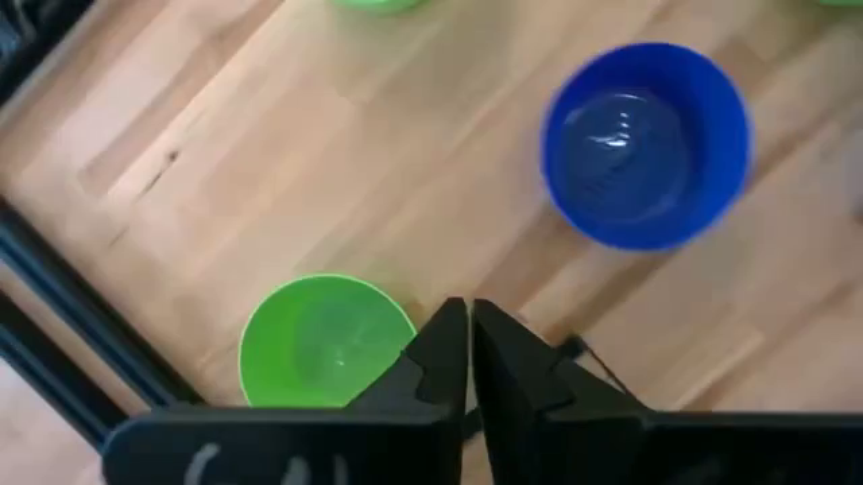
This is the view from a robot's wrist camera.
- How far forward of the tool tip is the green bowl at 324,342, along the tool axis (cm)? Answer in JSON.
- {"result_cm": 17.6}
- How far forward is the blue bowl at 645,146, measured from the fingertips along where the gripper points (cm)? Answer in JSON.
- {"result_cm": 20.4}
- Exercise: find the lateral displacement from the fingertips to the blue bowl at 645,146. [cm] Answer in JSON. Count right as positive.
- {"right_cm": 13.2}
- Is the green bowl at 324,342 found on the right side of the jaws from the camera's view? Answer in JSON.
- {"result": false}
